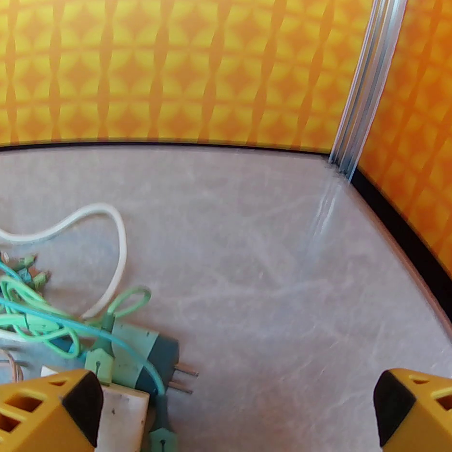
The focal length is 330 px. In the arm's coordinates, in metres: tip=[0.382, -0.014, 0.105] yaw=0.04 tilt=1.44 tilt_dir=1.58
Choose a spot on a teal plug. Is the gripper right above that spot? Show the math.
Teal plug: pixel (145, 352)
Spot straight below the gripper: (203, 448)
Gap right in the picture ≈ -0.035 m
Gap up in the picture ≈ 0.042 m
Picture right, in the arm's axes = (cos(yaw), sin(yaw)) = (cos(0.04), sin(0.04)) = (0.999, 0.040)
Picture up, in the arm's axes = (-sin(yaw), cos(yaw)) = (-0.040, 0.999)
Move = gap right · picture right + gap up · picture up = -0.035 · (0.999, 0.040) + 0.042 · (-0.040, 0.999) = (-0.037, 0.041) m
Target = tip + move = (0.382, -0.014) + (-0.037, 0.041) = (0.345, 0.027) m
Length of the move = √((-0.037)² + 0.041²) = 0.055 m
Lined up (within 0.02 m)? 0.055 ≥ 0.02, so no
